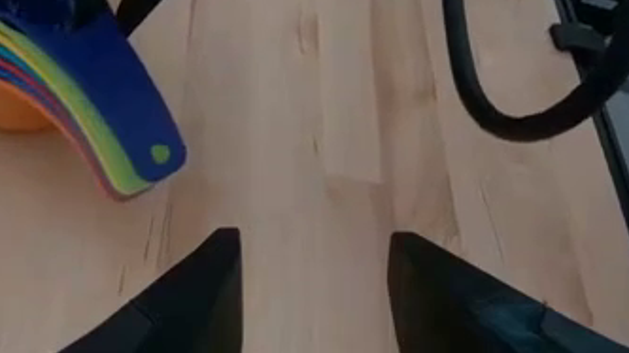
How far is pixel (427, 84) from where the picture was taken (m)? About 0.457 metres.
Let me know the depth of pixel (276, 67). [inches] Close to 16.0 inches.
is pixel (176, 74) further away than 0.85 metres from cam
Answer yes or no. no
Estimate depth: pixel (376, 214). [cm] Around 38.3 centimetres.
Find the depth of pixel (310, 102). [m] Roughly 0.404 metres from the viewpoint.
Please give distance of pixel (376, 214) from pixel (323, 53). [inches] I'd say 4.9 inches.
